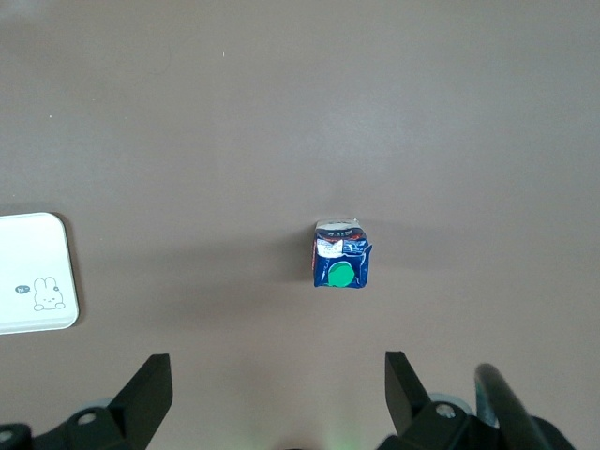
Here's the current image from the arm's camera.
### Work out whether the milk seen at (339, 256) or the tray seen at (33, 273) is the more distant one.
The tray

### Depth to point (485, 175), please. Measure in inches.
25.2 in

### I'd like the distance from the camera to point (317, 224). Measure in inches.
25.7 in

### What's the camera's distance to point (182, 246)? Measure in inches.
26.2 in

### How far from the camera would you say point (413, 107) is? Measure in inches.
24.7 in

